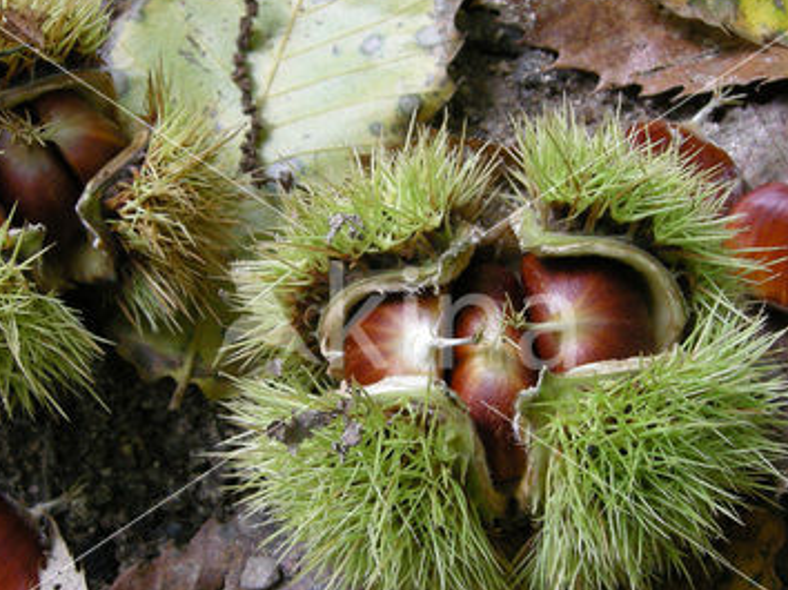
Q: Report the depth value at the spiky green husk at pixel [577, 426]. Measure in cm. Reply in plain English.
A: The distance between the camera and the spiky green husk at pixel [577, 426] comes out to 27.3 centimeters.
Q: how far is it the spot at pixel [461, 192] to the spiky green husk at pixel [577, 426]
Measure in cm. Reply in plain English.
A: A straight line from the spot at pixel [461, 192] to the spiky green husk at pixel [577, 426] would be 4.7 centimeters long.
Q: Can you measure the spot at pixel [415, 335] to the spot at pixel [666, 486]? Measure in cm. Reply in plain English.
A: The distance from the spot at pixel [415, 335] to the spot at pixel [666, 486] is 4.5 centimeters.
Q: From the camera, how far is the spot at pixel [461, 192]? Measure in cm. Reply in plain English.
A: The picture puts the spot at pixel [461, 192] at a depth of 30.0 centimeters.
Q: In this photo, does the spot at pixel [666, 486] lie less than 42 centimeters from the point the shot was taken from?
A: Yep.
Q: How far from the camera would you say the spot at pixel [457, 450] is? Measure in cm. Reply in plain English.
A: Measured from the camera, the spot at pixel [457, 450] is 27.9 centimeters away.
